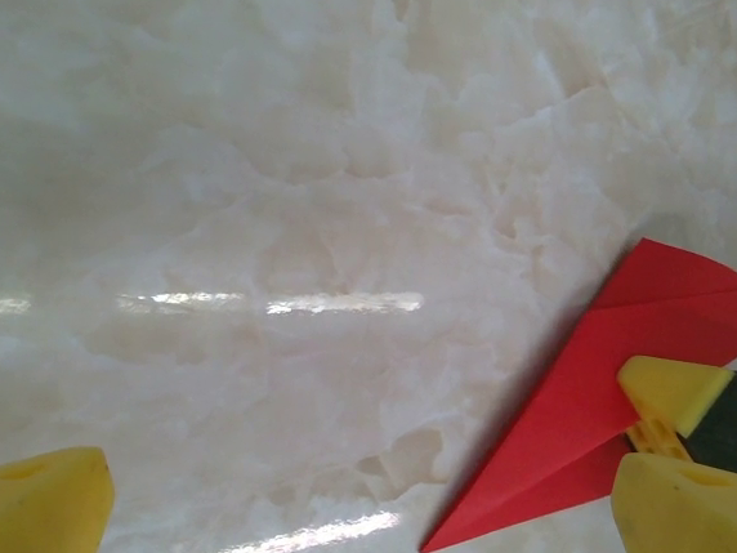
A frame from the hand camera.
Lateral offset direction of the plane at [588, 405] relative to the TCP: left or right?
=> right
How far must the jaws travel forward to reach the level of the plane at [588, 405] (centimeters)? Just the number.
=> 10.9
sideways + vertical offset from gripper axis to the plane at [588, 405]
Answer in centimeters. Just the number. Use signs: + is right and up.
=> (9.9, -7.0)
